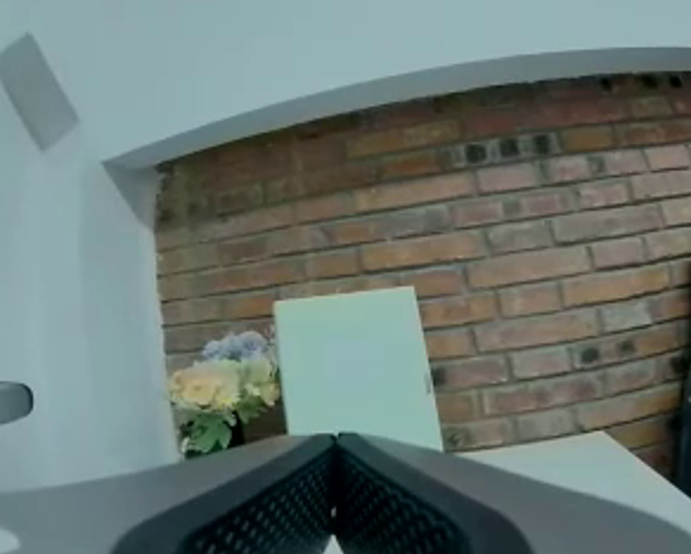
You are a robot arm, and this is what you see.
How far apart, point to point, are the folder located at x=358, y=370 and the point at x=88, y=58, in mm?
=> Somewhere around 906 mm.
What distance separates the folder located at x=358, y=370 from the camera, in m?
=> Close to 0.543 m.
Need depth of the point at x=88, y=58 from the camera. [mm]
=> It's about 641 mm away.
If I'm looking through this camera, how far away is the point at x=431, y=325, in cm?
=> Looks like 64.4 cm.
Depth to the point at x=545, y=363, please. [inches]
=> It's 23.5 in away.
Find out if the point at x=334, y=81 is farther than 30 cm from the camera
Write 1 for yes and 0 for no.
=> 1
